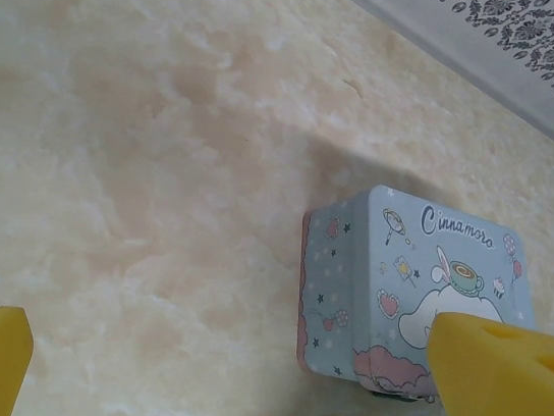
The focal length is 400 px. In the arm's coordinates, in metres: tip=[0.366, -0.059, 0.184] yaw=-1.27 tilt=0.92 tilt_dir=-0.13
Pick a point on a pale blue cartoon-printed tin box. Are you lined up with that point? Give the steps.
Pale blue cartoon-printed tin box: at (386, 282)
Spot straight below the gripper: (88, 328)
Gap right in the picture: about 0.163 m
Gap up in the picture: about 0.028 m
Picture right, in the arm's axes = (cos(yaw), sin(yaw)) = (cos(-1.27), sin(-1.27)) = (0.296, -0.955)
Picture up, in the arm's axes = (-sin(yaw), cos(yaw)) = (0.955, 0.296)
Move = gap right * picture right + gap up * picture up = 0.163 * (0.296, -0.955) + 0.028 * (0.955, 0.296) = (0.075, -0.147) m
Target = tip + move = (0.366, -0.059) + (0.075, -0.147) = (0.441, -0.206) m
Length of the move = sqrt(0.075^2 + (-0.147)^2) = 0.165 m
Lined up (within 0.02 m)? 0.165 >= 0.02, so no
